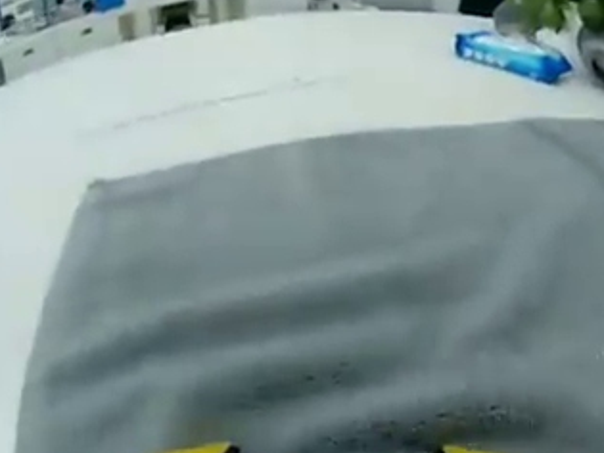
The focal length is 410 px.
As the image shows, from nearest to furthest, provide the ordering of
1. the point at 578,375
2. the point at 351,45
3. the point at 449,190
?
the point at 578,375 < the point at 449,190 < the point at 351,45

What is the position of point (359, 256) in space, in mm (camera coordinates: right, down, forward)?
(26, 13, 183)

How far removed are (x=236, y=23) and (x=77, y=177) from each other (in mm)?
697

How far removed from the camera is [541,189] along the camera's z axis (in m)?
0.225

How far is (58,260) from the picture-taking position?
20.5 cm

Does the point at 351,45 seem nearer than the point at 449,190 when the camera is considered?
No

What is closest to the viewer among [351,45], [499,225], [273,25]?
[499,225]

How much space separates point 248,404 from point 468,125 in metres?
0.274

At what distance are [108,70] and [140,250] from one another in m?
0.561

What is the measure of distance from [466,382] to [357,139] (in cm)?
20.1

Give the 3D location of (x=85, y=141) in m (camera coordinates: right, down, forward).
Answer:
(-0.208, -0.088, 0.347)

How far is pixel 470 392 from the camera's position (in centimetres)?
12.0

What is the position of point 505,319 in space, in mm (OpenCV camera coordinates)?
(82, 36, 147)

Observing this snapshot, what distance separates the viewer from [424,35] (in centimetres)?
69.0

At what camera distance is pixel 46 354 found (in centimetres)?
14.7

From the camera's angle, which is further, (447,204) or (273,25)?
(273,25)

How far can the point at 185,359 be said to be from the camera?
14.2cm

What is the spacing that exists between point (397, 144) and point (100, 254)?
204 millimetres

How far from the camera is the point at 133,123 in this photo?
0.367 meters

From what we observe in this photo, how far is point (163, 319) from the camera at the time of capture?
15.8cm

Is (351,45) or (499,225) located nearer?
(499,225)

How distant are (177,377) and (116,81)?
0.525 metres

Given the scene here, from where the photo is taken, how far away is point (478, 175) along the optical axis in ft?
0.787
